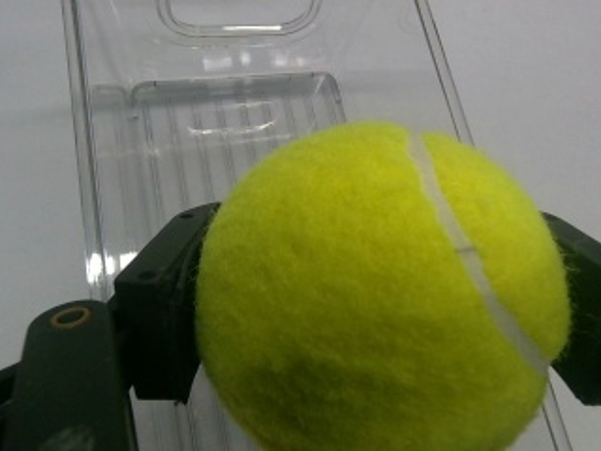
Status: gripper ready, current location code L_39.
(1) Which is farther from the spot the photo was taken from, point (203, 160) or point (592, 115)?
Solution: Point (592, 115).
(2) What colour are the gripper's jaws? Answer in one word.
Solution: Black
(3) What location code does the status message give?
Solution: L_39
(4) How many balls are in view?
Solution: Just one
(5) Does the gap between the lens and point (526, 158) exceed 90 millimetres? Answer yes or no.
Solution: Yes.
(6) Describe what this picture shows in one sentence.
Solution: A black gripper is holding a fuzzy yellow-green tennis ball above a clear plastic tray on a pale surface.
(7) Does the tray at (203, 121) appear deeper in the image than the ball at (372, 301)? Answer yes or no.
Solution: Yes.
